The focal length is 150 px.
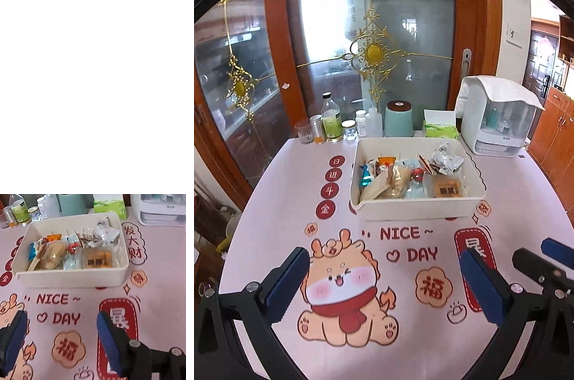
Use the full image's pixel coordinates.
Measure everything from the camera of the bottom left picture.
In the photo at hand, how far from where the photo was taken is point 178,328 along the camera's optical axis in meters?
0.332

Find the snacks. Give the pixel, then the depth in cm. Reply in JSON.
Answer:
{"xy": [73, 253], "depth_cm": 43.1}

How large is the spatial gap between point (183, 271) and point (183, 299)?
100mm

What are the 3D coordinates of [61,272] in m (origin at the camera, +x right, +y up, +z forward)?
(-0.074, 0.033, 0.354)

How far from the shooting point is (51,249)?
0.419m

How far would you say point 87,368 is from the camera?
12.07 inches

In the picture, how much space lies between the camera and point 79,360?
1.043 feet

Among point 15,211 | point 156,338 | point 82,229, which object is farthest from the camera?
point 15,211

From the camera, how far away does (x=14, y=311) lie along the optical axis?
39.4cm

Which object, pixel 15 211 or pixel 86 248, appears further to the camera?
pixel 15 211

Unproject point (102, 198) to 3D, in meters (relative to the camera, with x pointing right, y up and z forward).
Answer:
(0.055, 0.353, 0.545)

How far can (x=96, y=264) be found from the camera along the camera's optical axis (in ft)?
1.298

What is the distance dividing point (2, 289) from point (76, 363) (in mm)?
337

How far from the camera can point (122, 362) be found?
0.239 feet

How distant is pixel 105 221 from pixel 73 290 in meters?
0.247

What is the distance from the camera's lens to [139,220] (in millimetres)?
522

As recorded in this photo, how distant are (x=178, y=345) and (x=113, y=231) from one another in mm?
364

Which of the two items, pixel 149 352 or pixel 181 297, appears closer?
pixel 149 352
